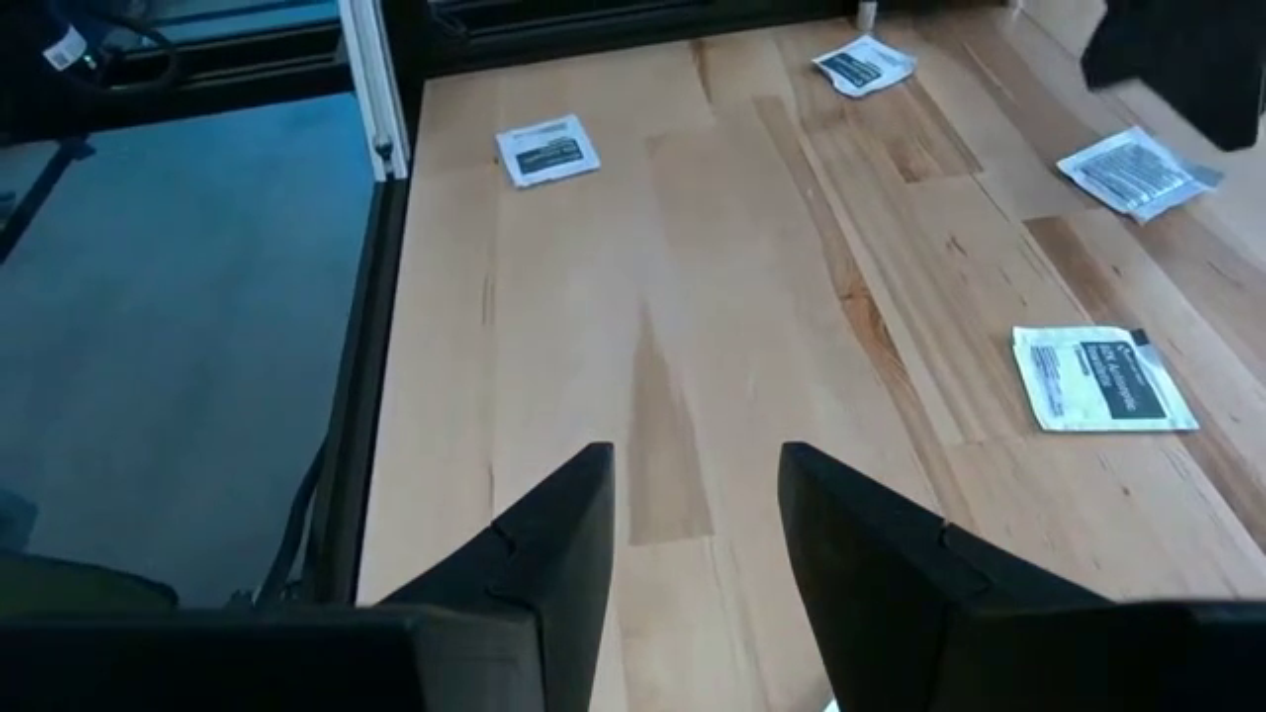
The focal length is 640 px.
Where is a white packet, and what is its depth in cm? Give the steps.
Pixel: (1100, 386)
Endpoints: (1023, 378), (1170, 378)
Apparent size = 1170 - 1023 = 147 px
Actual size ≈ 5.6 cm
Depth = focal length × actual size / apparent size = 640 × 5.6 / 147 = 24.4 cm
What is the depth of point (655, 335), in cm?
29.0
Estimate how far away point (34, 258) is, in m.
1.54
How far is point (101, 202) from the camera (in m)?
1.66
